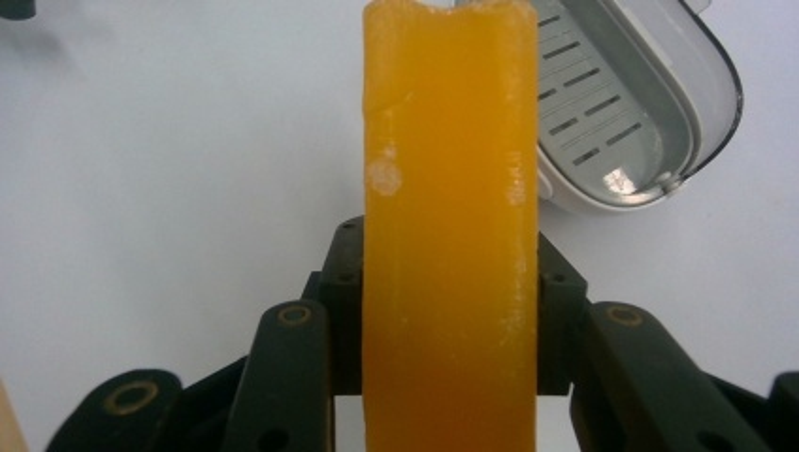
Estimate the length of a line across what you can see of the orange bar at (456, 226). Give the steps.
Real span ≈ 2.9 cm
Edges: (366, 226), (536, 226)
Apparent span = 536 - 366 = 170 px
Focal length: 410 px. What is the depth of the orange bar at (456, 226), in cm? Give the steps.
Distance from the camera = focal length * real span / apparent span = 410 * 2.9 / 170 = 7.0 cm
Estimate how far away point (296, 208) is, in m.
0.211
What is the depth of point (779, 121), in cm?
22.0
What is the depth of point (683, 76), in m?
0.175
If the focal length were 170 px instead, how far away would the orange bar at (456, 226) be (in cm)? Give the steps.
Distance from the camera = focal length * real span / apparent span = 170 * 2.9 / 170 = 2.9 cm
